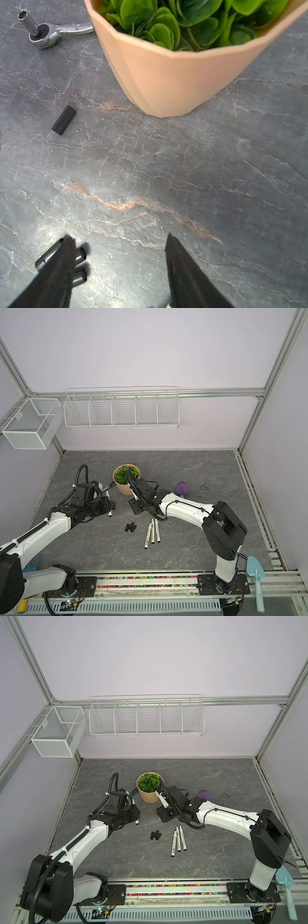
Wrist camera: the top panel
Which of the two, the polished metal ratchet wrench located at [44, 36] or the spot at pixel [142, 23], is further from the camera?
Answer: The polished metal ratchet wrench located at [44, 36].
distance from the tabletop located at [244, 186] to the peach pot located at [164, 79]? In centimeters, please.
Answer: ~14.7 centimeters.
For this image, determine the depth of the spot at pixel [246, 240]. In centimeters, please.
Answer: ~19.5 centimeters.
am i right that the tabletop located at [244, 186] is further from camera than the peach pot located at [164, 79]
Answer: Yes.
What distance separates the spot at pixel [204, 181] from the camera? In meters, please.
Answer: ~0.201 meters.
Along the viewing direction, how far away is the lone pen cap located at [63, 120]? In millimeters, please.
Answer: ~199 millimeters.
